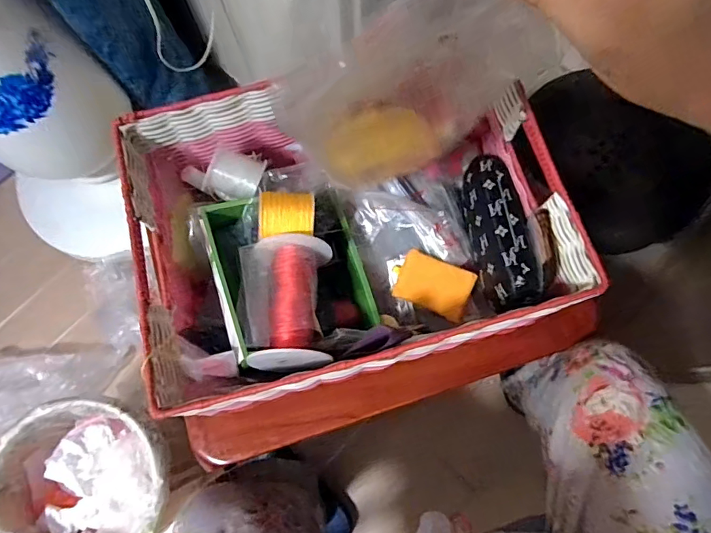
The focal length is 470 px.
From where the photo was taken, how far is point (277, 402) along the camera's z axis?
1.566 feet

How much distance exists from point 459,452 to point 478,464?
4.0 cm

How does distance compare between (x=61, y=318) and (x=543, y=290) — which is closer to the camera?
(x=543, y=290)

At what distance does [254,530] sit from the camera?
15.89 inches

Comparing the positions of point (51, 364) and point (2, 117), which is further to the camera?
point (51, 364)

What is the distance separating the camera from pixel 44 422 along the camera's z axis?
2.224 ft

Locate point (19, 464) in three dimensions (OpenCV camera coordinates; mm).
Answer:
(-494, 292, 695)

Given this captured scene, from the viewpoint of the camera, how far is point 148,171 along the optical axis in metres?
0.436

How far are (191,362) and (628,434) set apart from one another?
36.9 centimetres

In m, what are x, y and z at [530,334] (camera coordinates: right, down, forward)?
(0.195, 0.075, 0.525)

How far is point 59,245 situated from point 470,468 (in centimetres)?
94.0

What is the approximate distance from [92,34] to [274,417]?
2.073 feet

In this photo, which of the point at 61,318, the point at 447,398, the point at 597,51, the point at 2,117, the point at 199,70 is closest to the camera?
the point at 597,51

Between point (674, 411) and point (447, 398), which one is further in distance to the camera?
point (447, 398)

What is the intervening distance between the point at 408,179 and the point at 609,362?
252 millimetres

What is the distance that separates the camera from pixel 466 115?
0.283m

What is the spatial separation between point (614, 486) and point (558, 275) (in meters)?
0.183

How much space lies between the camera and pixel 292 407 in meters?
0.480

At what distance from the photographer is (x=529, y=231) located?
42.0cm

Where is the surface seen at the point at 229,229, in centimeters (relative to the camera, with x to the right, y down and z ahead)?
(-11.8, -3.5, 44.3)

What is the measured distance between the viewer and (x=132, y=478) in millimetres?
684

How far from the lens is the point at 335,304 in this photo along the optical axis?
44.8cm

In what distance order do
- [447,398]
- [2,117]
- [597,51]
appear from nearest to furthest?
[597,51]
[2,117]
[447,398]
